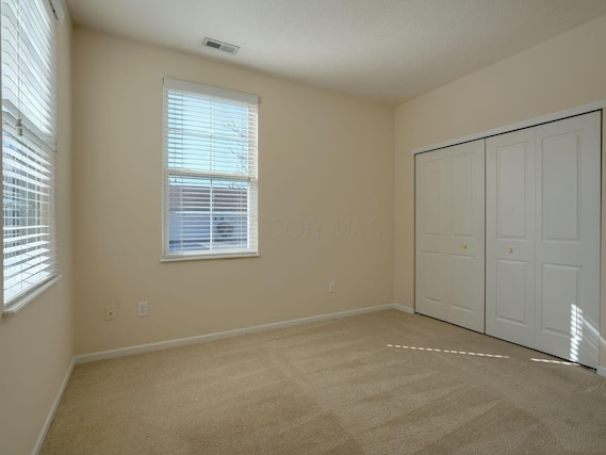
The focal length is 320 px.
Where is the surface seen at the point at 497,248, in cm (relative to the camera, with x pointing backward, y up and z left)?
(-322, -22, -202)

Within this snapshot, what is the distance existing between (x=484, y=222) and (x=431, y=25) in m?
1.99

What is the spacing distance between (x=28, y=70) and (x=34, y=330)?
1339 millimetres

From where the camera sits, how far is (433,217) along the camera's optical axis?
3.90 meters

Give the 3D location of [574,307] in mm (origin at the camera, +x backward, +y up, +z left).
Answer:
(-2610, -676, -2301)

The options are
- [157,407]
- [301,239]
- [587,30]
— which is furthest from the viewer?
[301,239]

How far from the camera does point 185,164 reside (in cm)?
316

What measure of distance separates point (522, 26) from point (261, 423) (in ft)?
11.7

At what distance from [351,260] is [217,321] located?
1.80 meters

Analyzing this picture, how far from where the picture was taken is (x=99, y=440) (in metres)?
1.80

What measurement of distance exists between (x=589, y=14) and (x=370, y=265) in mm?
3164

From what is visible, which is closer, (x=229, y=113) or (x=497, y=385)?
(x=497, y=385)

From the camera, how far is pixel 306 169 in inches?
149

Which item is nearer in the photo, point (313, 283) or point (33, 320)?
point (33, 320)

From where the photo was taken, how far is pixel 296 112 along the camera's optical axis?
372 cm

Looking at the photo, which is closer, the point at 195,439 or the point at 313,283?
the point at 195,439

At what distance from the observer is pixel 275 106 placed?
3.59 meters

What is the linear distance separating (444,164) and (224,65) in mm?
2707

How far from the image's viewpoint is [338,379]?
2433 mm

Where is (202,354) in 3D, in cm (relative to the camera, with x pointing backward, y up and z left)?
(-294, -115, 91)

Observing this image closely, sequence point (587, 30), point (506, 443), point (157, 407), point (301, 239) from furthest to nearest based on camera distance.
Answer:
1. point (301, 239)
2. point (587, 30)
3. point (157, 407)
4. point (506, 443)

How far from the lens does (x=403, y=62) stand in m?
3.23

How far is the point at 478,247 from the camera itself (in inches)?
134
